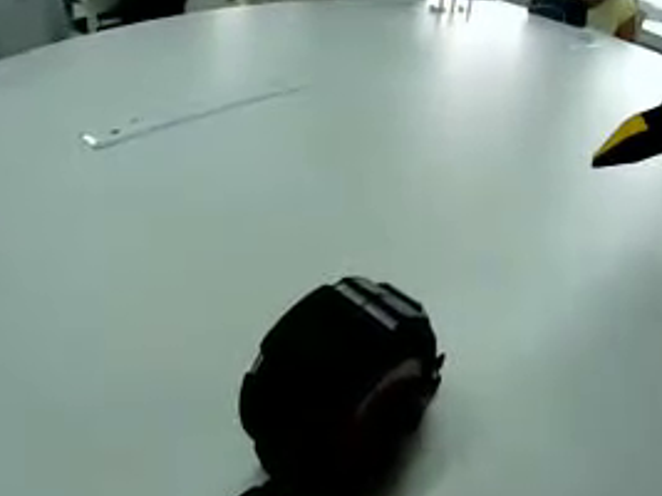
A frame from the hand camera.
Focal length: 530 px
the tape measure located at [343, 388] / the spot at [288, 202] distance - 28 centimetres.
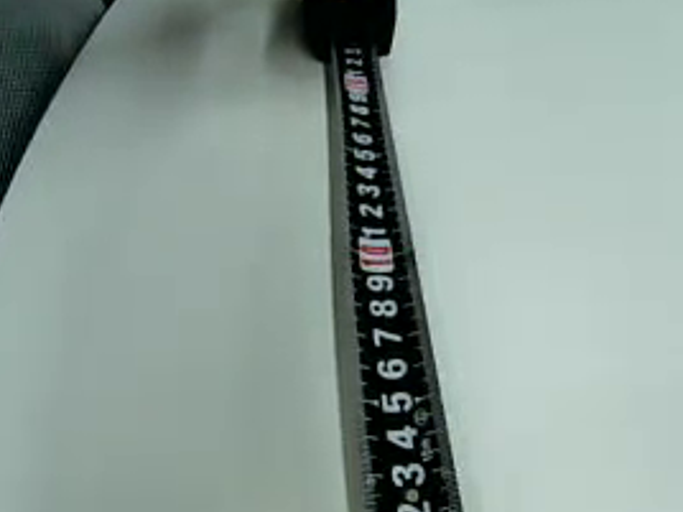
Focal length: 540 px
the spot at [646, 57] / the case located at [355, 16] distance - 16 centimetres.
